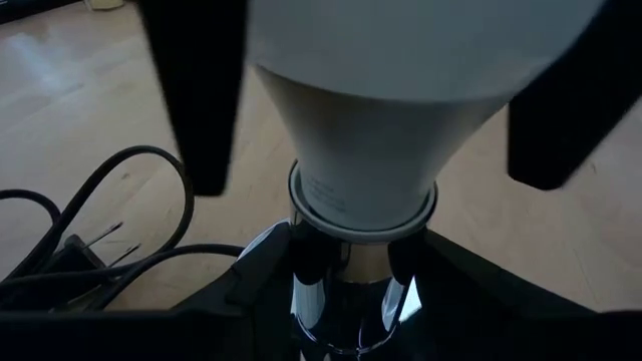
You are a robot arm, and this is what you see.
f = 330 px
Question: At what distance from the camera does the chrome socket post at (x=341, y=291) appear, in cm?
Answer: That's 9.2 cm.

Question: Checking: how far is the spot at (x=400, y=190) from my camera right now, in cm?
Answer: 6.7 cm.

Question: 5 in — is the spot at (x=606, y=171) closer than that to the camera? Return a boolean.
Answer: false

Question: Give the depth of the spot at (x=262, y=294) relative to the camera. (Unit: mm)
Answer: 63 mm.

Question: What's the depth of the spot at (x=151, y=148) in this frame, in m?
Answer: Looks like 0.212 m.

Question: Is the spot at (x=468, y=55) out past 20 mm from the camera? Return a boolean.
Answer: true

